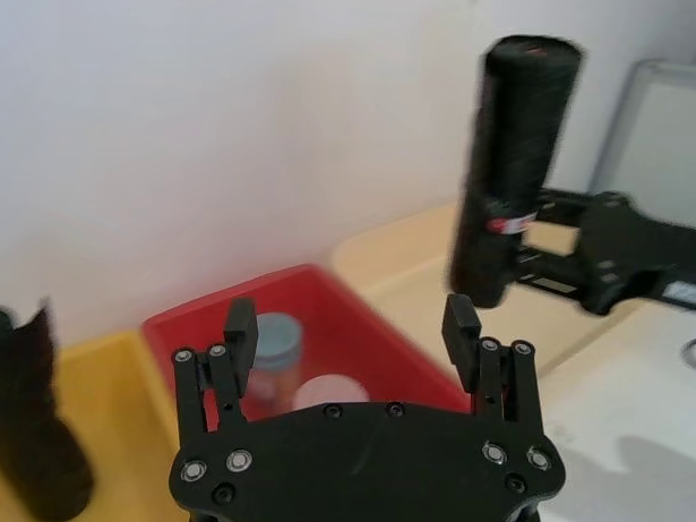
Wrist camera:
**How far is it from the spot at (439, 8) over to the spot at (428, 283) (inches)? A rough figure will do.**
14 inches.

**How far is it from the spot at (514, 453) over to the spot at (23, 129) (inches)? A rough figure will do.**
15 inches.

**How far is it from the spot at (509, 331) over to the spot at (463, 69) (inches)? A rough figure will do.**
14 inches.

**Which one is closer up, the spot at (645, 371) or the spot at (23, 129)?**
The spot at (23, 129).

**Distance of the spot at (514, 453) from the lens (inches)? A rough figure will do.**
4 inches.

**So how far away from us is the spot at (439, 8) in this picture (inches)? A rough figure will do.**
21 inches.

